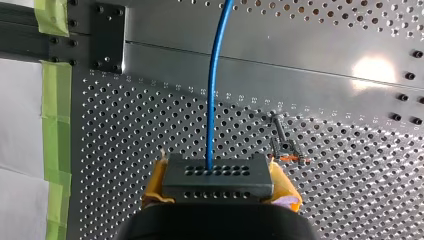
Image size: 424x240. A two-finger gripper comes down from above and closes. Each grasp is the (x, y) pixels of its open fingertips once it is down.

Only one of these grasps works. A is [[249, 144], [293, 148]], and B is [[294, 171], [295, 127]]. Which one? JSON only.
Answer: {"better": "B", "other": "finger_hits_object"}

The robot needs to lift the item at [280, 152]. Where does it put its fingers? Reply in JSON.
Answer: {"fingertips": [[286, 161], [287, 137]]}

